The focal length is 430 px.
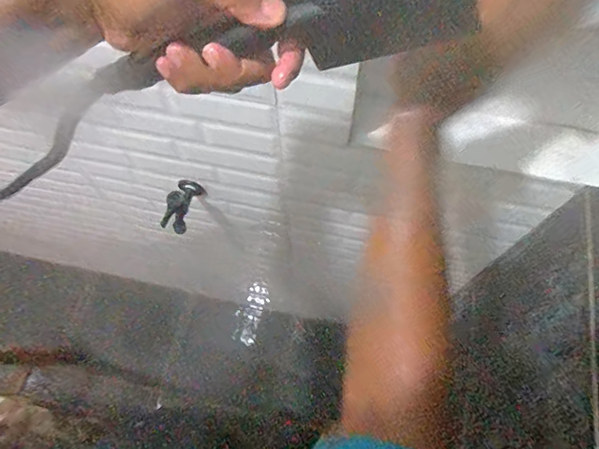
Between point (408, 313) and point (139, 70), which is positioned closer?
point (139, 70)

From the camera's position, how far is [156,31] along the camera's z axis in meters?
0.256

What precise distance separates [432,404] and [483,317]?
13.7cm

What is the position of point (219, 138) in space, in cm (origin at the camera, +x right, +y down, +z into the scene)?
(-11.1, -12.1, 60.9)

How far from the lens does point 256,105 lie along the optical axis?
1.703 ft

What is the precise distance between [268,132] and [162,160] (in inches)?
9.09

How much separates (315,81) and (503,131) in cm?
26.7

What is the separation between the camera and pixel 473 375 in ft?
1.853

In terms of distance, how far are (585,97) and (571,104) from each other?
1.6 cm

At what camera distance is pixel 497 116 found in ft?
1.770

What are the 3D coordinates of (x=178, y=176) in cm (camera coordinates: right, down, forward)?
(-20.9, -8.4, 75.3)

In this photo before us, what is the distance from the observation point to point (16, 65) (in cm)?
27.1

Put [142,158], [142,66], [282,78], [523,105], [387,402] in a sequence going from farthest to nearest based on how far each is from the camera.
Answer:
[142,158], [387,402], [523,105], [142,66], [282,78]

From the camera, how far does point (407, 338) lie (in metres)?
0.638

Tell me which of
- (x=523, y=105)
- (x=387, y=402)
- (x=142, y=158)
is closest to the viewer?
(x=523, y=105)

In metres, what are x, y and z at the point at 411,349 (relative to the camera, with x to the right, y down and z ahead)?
(0.165, 0.184, 0.629)

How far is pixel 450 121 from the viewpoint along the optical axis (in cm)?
55.0

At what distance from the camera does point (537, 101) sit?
520mm

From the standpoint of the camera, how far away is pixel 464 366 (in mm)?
577

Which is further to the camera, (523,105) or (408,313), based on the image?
(408,313)

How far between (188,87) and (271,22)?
0.267 feet

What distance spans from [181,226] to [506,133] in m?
0.550
